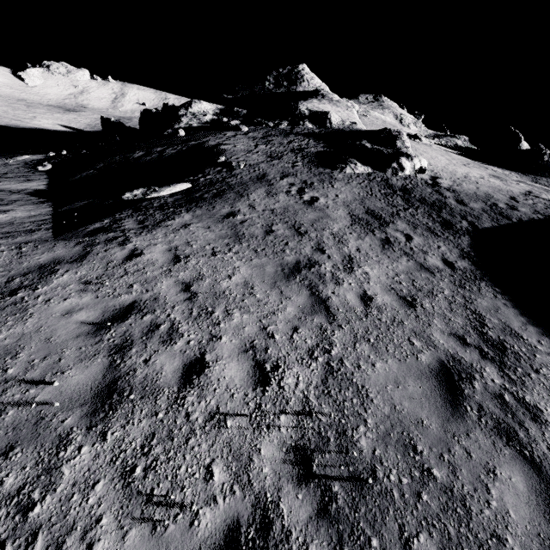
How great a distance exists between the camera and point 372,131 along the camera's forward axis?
24.3 m

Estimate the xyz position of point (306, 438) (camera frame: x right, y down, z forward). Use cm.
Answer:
(41, 215, 361)

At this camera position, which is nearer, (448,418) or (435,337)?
(448,418)

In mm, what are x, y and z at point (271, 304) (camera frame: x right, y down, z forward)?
(-83, 636, 5895)

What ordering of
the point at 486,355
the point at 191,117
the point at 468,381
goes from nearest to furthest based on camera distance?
the point at 468,381
the point at 486,355
the point at 191,117

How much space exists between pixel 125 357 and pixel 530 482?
564 cm

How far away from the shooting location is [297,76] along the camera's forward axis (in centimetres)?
4216

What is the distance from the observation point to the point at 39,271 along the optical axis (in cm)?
596

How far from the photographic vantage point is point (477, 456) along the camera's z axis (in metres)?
3.53

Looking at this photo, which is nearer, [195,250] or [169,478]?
[169,478]

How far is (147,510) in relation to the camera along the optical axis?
279 centimetres

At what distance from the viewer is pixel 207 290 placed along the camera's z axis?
6.06m

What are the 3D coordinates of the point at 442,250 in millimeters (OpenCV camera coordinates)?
(5755, -843, 9469)

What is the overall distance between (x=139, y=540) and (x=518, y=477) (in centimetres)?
432

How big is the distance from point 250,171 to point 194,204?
564cm

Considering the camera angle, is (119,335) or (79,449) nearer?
(79,449)

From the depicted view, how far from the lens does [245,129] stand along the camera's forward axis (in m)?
25.1

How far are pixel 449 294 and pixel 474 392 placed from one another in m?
3.25

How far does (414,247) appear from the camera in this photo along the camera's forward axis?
31.1 feet

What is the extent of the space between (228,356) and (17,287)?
4583mm

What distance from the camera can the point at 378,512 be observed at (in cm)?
300

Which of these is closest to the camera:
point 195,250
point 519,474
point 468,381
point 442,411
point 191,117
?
point 519,474

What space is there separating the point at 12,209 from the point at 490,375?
47.8 ft
